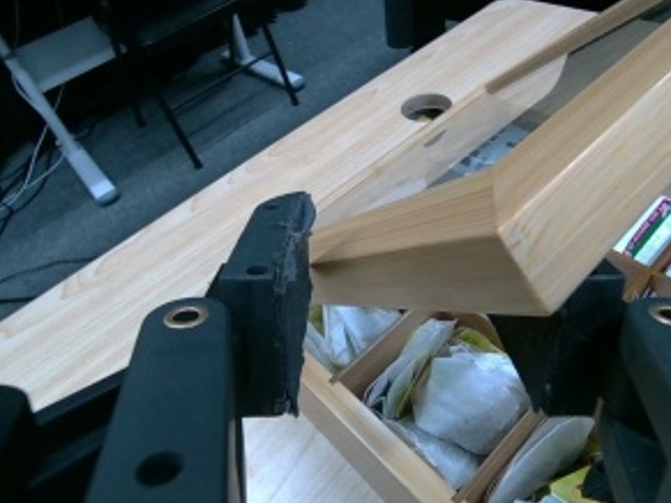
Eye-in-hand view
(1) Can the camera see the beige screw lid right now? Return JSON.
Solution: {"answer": false}
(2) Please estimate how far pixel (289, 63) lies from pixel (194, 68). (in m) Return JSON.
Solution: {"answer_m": 0.447}
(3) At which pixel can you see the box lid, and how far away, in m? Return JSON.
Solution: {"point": [614, 167], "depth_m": 0.072}
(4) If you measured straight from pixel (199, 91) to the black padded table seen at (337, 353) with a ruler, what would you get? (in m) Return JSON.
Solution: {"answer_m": null}
